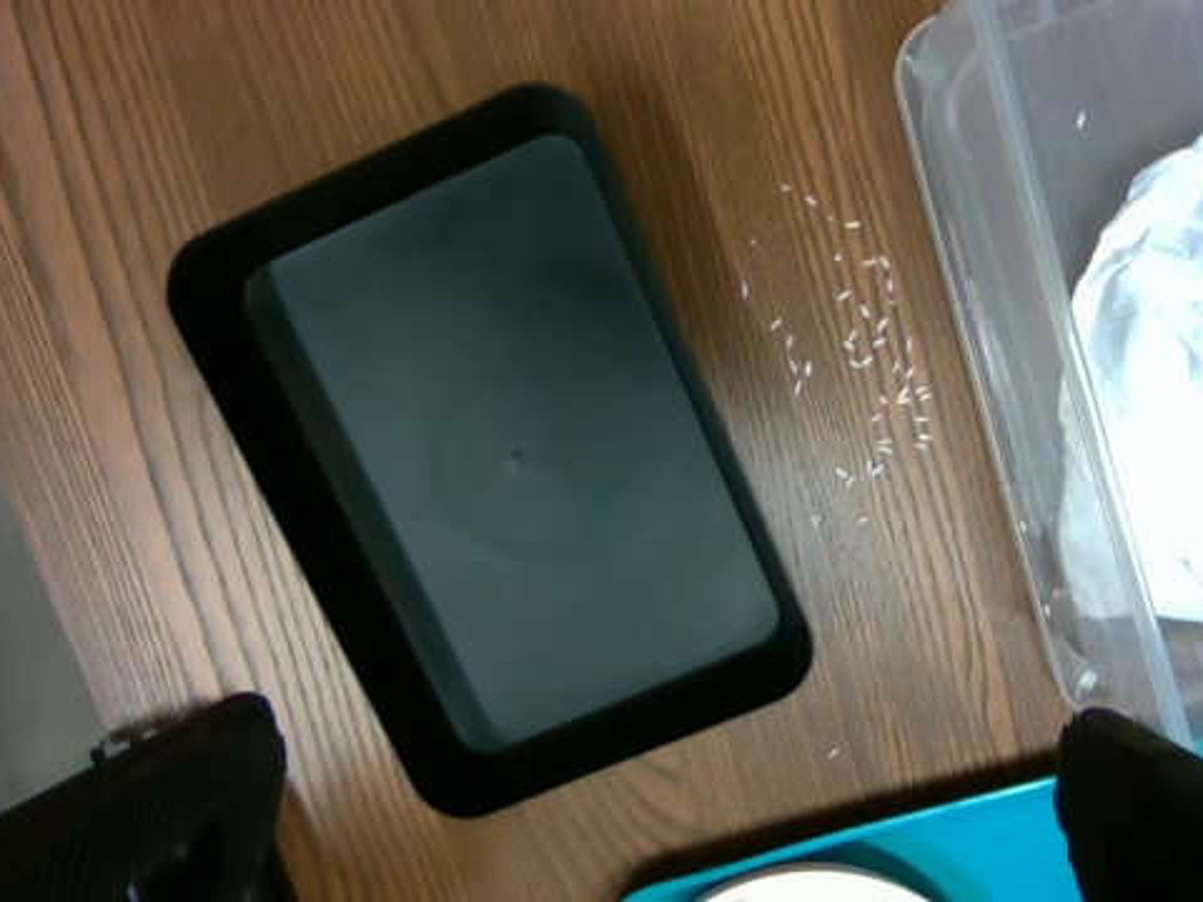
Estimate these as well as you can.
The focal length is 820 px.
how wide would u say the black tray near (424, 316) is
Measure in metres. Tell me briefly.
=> The black tray near (424, 316) measures 0.190m across.
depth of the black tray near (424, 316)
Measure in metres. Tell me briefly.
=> In this image, the depth of the black tray near (424, 316) is roughly 0.364m.
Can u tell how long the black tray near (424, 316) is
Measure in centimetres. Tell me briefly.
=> The actual length of the black tray near (424, 316) is close to 28.6cm.
